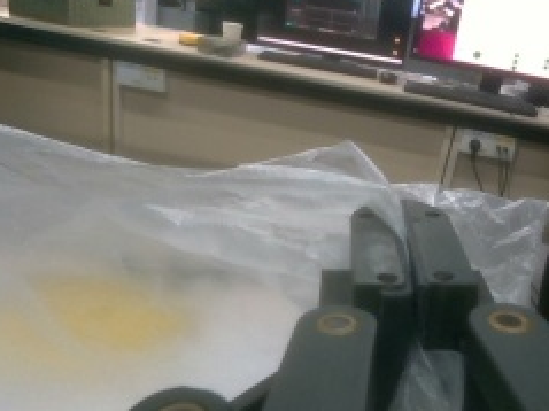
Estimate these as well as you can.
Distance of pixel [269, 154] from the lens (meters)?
1.803

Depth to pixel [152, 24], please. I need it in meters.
2.314

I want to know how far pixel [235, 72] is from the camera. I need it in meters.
1.579

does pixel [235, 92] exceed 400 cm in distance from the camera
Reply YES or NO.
NO

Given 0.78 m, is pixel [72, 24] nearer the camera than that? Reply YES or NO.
NO

